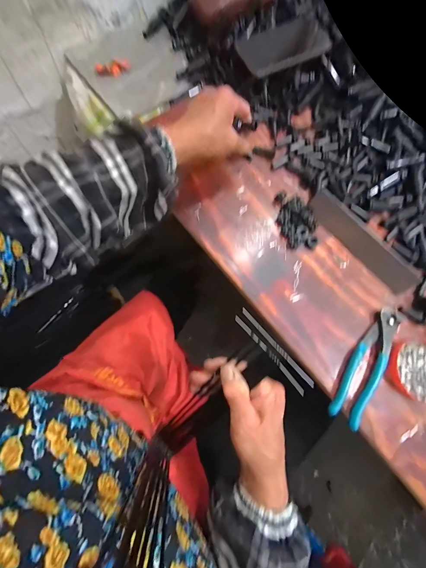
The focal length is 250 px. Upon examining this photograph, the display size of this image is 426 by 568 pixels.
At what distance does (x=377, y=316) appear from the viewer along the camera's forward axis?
354 mm

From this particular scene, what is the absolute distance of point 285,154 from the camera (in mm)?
418

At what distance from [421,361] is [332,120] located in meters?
0.412

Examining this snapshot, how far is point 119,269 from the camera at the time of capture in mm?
1180

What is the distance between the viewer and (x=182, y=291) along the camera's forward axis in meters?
1.241

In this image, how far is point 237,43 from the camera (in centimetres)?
42.9

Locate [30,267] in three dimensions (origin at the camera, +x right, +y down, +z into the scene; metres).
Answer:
(-0.169, -0.015, 0.231)

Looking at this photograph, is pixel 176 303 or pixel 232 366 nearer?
pixel 232 366

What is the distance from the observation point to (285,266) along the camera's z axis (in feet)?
1.201

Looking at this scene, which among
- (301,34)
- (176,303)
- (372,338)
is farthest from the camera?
(176,303)

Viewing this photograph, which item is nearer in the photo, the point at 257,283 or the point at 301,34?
the point at 257,283

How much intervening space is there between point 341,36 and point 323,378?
57.1cm

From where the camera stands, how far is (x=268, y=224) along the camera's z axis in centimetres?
38.2

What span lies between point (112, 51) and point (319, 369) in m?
0.711

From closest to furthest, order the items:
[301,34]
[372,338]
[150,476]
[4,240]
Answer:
[4,240] → [150,476] → [372,338] → [301,34]

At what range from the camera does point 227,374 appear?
26.7cm

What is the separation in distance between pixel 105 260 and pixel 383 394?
1.119m

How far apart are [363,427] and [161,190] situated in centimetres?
39.0

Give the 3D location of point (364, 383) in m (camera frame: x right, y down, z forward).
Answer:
(0.198, 0.130, 0.326)

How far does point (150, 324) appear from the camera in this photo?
51.3 centimetres

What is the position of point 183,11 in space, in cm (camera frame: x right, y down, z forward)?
(-5.6, -52.1, 47.6)

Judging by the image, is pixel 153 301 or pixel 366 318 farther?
pixel 153 301

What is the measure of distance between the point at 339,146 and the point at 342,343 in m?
0.329
